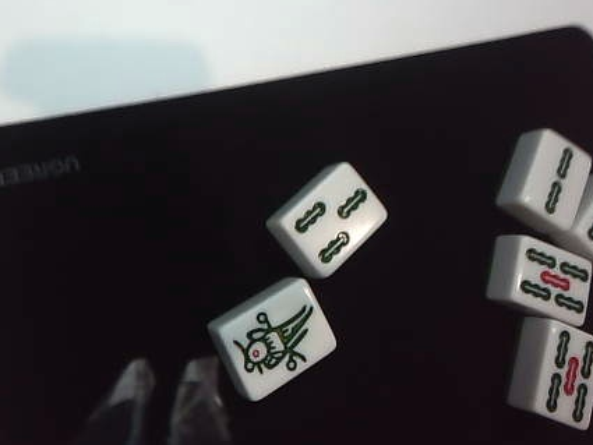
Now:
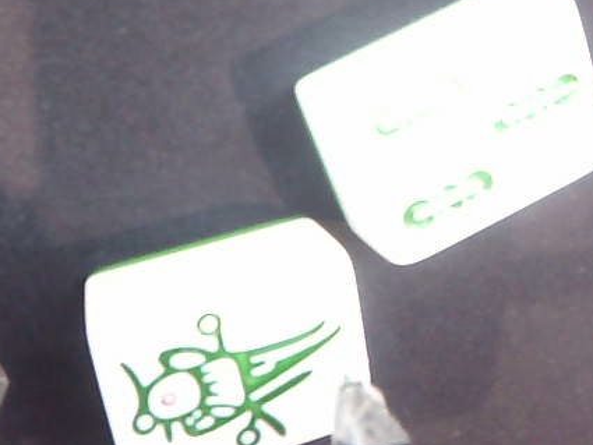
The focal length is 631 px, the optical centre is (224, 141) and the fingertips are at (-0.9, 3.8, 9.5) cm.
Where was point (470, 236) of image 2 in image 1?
[345, 260]
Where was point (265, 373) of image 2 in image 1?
[289, 333]
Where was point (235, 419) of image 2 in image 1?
[283, 357]
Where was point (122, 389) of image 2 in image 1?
[237, 352]
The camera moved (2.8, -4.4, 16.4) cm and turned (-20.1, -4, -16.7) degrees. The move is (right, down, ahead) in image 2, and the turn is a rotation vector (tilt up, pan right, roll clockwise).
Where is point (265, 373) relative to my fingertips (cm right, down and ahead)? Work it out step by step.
Same point in image 1: (289, 333)
Lens distortion: small
Without the rotation = (289, 333) rotated by (20.1, 4, 16.7) degrees = (305, 126)
Shift in y = 126 - 373 = -247 px
Pixels from centre = 126 - 141 = -15 px
Depth = (focal length · move down - pixels from centre · move ahead) / shift = (631 · (-4.4) - (-15) · 16.4) / (-247) = (-2776.4 - (-246)) / (-247) = -2530.4 / (-247) = 10.2 cm
Right of the camera = (x - centre x) · depth / focal length = (265 - 224) · 10.2 / 631 = 0.7 cm
Down from the camera = (y - centre y) · depth / focal length = (373 - 141) · 10.2 / 631 = 3.8 cm
From the fingertips = (right, down, depth) - fingertips = (0.7, 3.8, 10.2) - (-0.9, 3.8, 9.5) = (1.6, 0.0, 0.7) cm
Between the fingers? maybe
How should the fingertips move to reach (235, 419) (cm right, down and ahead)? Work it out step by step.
Same point in image 1: (283, 357)
Lens distortion: small
Without the rotation = (283, 357) rotated by (20.1, 4, 16.7) degrees = (293, 145)
Shift in y = 145 - 419 = -274 px
Pixels from centre = 145 - 141 = 4 px
Depth = (focal length · move down - pixels from centre · move ahead) / shift = (631 · (-4.4) - 4 · 16.4) / (-274) = (-2776.4 - 65.6) / (-274) = -2842 / (-274) = 10.4 cm
Right of the camera = (x - centre x) · depth / focal length = (235 - 224) · 10.4 / 631 = 0.2 cm
Down from the camera = (y - centre y) · depth / focal length = (419 - 141) · 10.4 / 631 = 4.6 cm
From the fingertips = (right, down, depth) - fingertips = (0.2, 4.6, 10.4) - (-0.9, 3.8, 9.5) = (1.1, 0.8, 0.9) cm
Between the fingers? maybe
